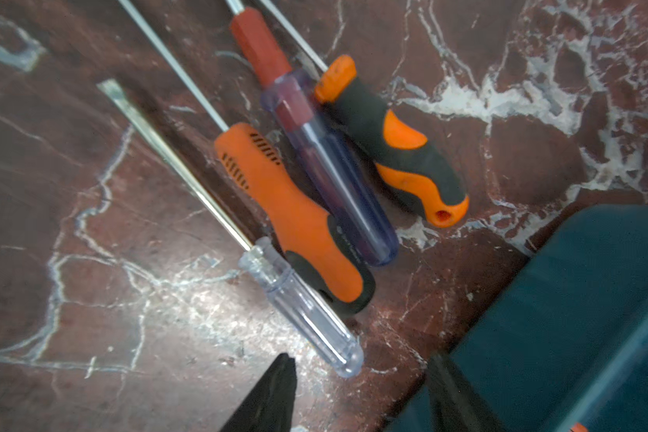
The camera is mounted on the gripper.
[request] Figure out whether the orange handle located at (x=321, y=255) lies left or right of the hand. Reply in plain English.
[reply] Left, judging by the image.
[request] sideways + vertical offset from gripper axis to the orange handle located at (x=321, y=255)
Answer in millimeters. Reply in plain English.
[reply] The in-plane displacement from the gripper axis to the orange handle located at (x=321, y=255) amounts to 15 mm left and 30 mm up.
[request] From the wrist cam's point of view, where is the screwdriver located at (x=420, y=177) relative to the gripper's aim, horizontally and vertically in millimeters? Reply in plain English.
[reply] The offset is 24 mm right and 53 mm up.
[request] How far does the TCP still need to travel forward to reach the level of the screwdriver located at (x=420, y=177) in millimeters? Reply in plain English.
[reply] About 37 mm along the axis.
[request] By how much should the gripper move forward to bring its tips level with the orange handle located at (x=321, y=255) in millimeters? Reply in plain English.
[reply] It's 20 mm.
